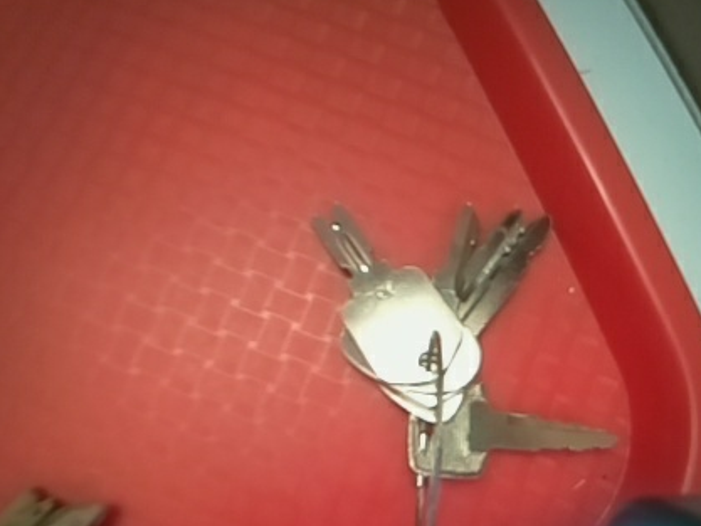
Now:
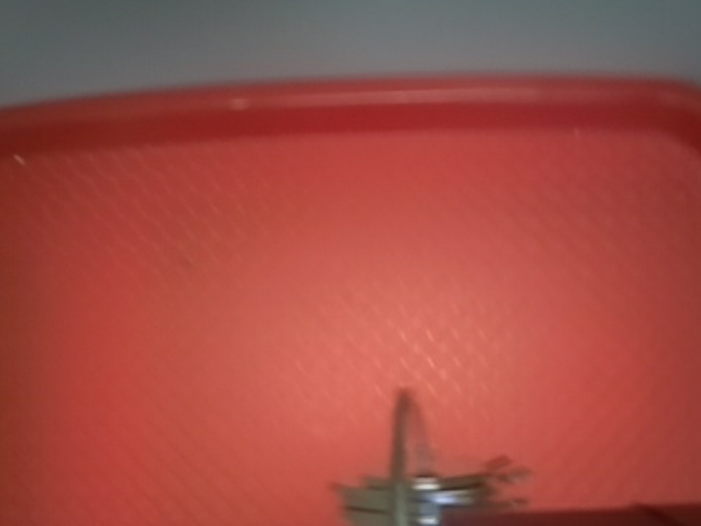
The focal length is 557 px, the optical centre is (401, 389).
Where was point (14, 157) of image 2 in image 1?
out of view
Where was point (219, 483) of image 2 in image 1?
out of view
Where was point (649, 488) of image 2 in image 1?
[353, 190]
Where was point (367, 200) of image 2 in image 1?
out of view
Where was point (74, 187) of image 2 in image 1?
out of view
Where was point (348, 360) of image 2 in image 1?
out of view
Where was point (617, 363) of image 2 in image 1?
[227, 29]
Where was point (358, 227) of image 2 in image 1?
out of view
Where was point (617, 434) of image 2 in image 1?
[267, 129]
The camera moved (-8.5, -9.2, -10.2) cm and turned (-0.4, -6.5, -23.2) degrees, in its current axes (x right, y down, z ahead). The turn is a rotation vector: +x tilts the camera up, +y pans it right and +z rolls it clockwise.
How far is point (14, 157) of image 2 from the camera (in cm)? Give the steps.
In image 1: out of view, so can't triangulate
Depth ~ 25.5 cm
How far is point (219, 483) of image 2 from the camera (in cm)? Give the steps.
In image 1: out of view, so can't triangulate
Depth ~ 24.4 cm
